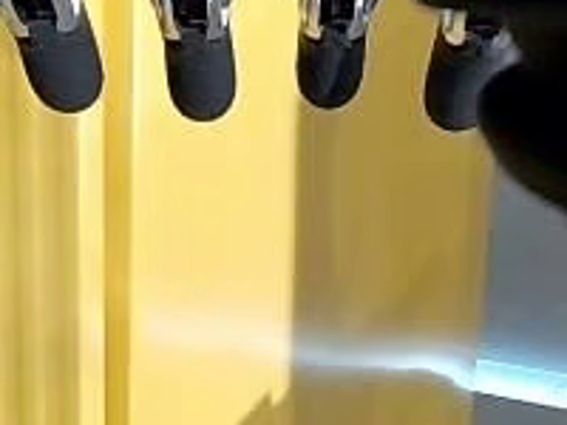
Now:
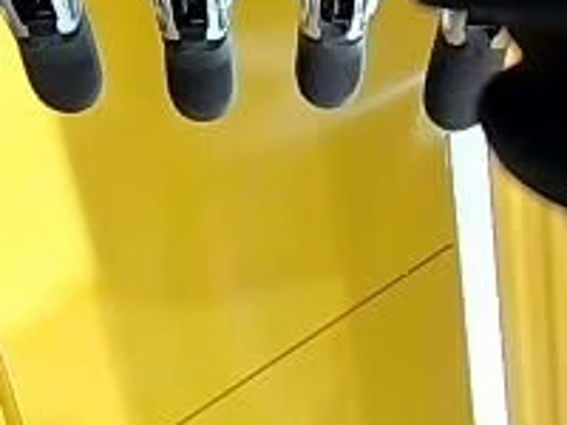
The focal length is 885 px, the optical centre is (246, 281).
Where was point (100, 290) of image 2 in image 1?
out of view
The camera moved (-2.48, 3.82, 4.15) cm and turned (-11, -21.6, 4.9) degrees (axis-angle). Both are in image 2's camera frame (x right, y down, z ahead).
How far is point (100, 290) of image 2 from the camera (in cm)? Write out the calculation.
In image 1: out of view, so can't triangulate
Depth ~ 43.3 cm
